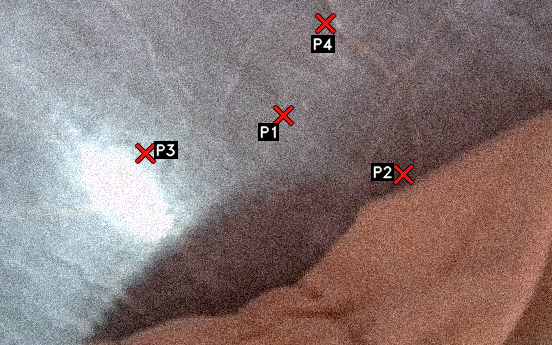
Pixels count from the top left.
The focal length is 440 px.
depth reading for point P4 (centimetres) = 7.6
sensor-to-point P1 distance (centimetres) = 8.3
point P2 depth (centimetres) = 8.3
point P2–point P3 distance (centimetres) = 5.0
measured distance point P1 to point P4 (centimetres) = 1.8
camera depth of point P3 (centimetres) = 8.9
